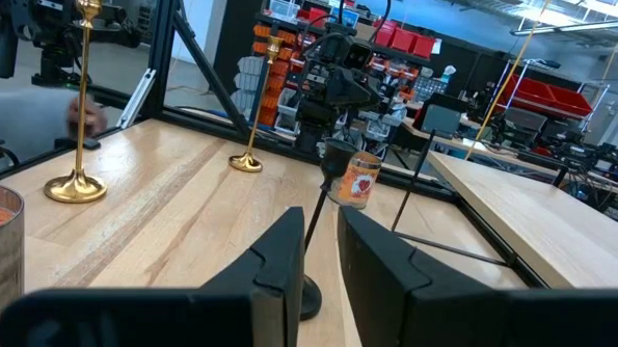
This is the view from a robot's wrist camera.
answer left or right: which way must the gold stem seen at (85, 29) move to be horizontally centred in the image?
right

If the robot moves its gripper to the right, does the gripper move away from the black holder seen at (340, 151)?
no

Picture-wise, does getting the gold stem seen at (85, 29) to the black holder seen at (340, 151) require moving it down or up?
down

